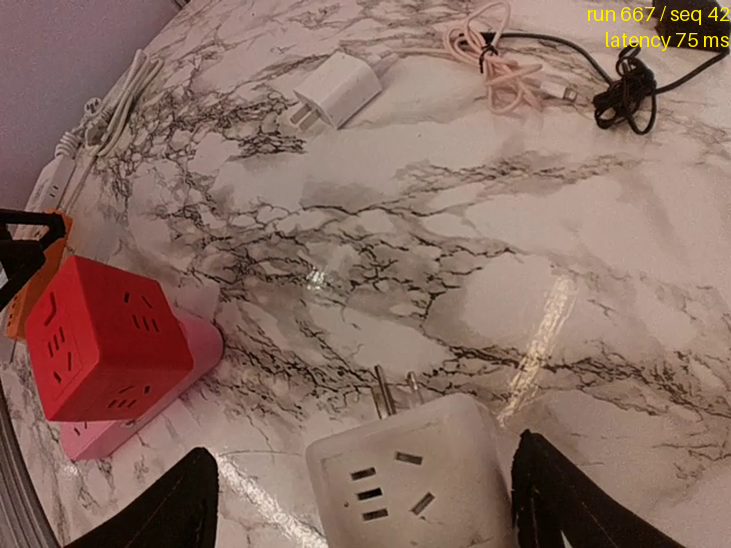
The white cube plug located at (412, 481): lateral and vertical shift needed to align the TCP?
Just 1.3 cm to the right and 0.1 cm down.

